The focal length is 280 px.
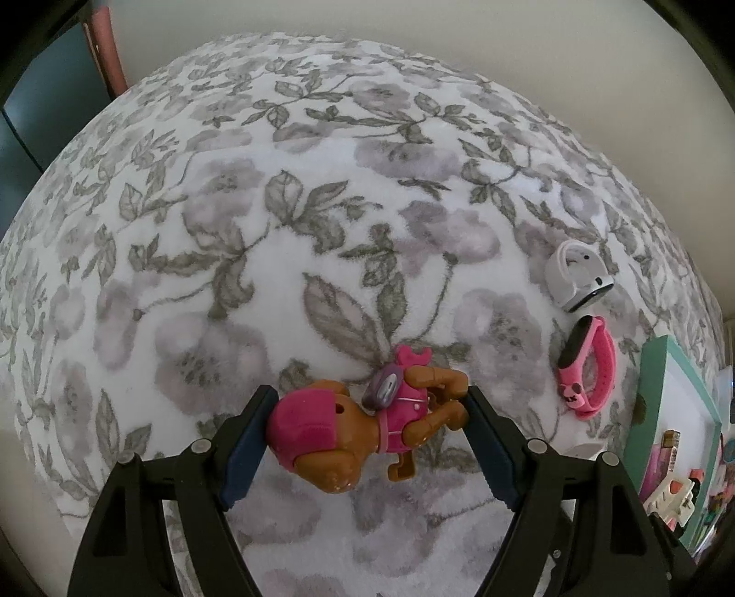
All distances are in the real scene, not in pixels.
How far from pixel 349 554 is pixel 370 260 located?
158mm

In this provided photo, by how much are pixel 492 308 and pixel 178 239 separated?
198mm

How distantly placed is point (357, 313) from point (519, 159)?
0.691ft

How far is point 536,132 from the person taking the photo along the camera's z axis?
0.228m

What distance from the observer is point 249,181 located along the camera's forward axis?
164mm

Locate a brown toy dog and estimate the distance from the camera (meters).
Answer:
[368, 423], 0.097 meters

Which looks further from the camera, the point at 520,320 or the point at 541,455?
the point at 520,320

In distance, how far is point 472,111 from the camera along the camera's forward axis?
0.223 meters

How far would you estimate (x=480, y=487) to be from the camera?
0.120 metres

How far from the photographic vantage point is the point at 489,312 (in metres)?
0.151

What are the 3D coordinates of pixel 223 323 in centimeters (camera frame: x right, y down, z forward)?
(-7.5, 0.4, 13.5)

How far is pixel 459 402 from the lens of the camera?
102mm

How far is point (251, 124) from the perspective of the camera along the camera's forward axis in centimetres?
19.0

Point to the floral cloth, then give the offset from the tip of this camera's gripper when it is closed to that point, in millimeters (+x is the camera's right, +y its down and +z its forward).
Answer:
(322,184), offset (-28, -119, 36)

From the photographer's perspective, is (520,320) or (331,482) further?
(520,320)

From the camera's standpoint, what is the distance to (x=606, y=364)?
13.9 centimetres

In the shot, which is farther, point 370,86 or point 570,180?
point 370,86

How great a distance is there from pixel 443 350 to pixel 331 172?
0.434 feet

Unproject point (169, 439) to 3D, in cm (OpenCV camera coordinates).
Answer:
(-10.5, 6.6, 11.2)
